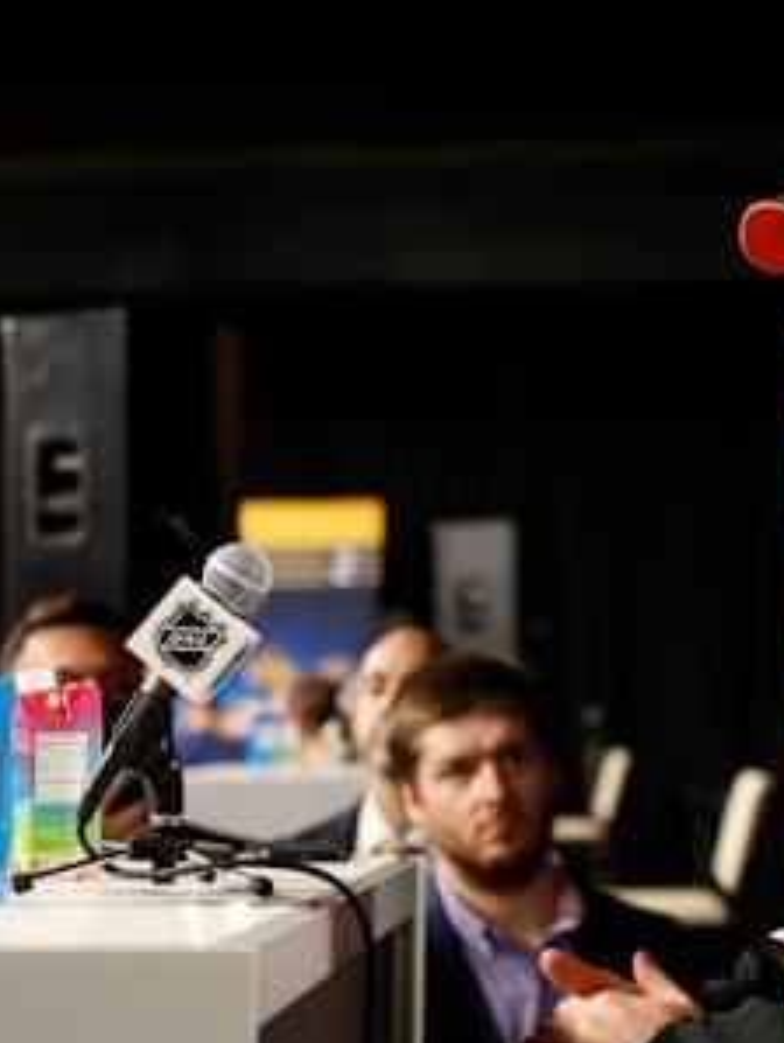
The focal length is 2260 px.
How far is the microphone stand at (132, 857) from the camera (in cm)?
195.5
